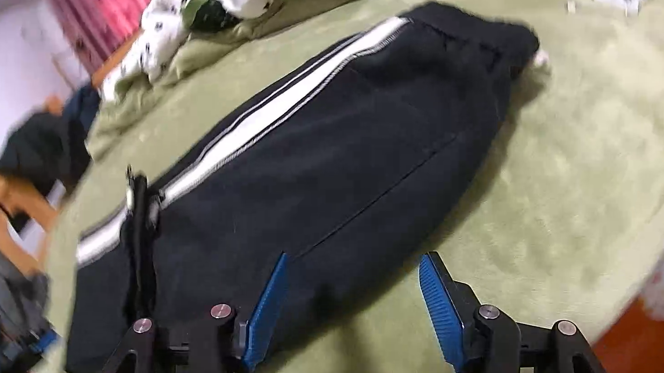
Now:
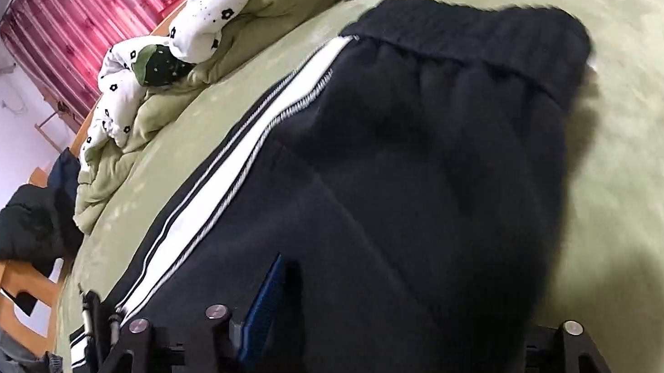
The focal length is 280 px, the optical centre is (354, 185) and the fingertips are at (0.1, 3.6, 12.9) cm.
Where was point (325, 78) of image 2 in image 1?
[389, 38]
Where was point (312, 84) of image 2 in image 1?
[377, 41]
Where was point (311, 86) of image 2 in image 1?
[377, 42]
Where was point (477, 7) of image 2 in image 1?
[486, 18]
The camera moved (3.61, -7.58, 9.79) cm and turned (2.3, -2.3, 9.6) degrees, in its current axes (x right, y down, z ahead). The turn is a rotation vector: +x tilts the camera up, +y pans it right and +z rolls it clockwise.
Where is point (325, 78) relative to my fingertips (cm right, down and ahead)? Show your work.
Match in image 1: (389, 38)
Lens distortion: large, but it mostly cancels out here
Corrected for the turn = (389, 38) rotated by (-2.3, 2.3, -9.6) degrees = (376, 47)
Disparity in x = 376 − 325 = 51 px
Pixels from centre = 376 − 354 = 22 px
Depth = (focal length × move right − pixels from centre × move ahead) / disparity = (280 × 3.61 − 22 × 9.79) / 51 = (1010.8 − 215.38) / 51 = 795.42 / 51 = 15.6 cm
Right of the camera ≈ -1.7 cm
Down from the camera ≈ -6.3 cm
From the fingertips = (right, down, depth) − fingertips = (-1.7, -6.3, 15.6) − (0.1, 3.6, 12.9) = (-1.8, -9.9, 2.7) cm
Between the fingers? no
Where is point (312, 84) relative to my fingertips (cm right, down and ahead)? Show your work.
Match in image 1: (377, 41)
Lens distortion: large, but it mostly cancels out here
Corrected for the turn = (377, 41) rotated by (-2.3, 2.3, -9.6) degrees = (365, 52)
Disparity in x = 365 − 312 = 53 px
Pixels from centre = 365 − 354 = 11 px
Depth = (focal length × move right − pixels from centre × move ahead) / disparity = (280 × 3.61 − 11 × 9.79) / 53 = (1010.8 − 107.69) / 53 = 903.11 / 53 = 17.0 cm
Right of the camera ≈ -2.7 cm
Down from the camera ≈ -6.5 cm
From the fingertips = (right, down, depth) − fingertips = (-2.7, -6.5, 17.0) − (0.1, 3.6, 12.9) = (-2.8, -10.1, 4.1) cm
Between the fingers? no
